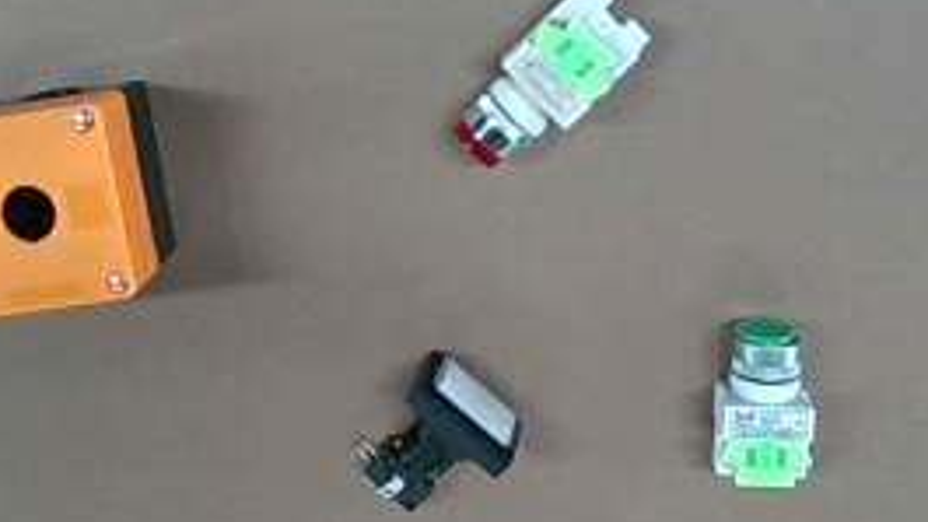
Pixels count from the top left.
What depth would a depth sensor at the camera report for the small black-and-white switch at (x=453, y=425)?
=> 55 centimetres
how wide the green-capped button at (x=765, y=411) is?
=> 4 centimetres
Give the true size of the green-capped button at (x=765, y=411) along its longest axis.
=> 7 centimetres
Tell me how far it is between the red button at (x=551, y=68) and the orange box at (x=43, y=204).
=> 20 centimetres
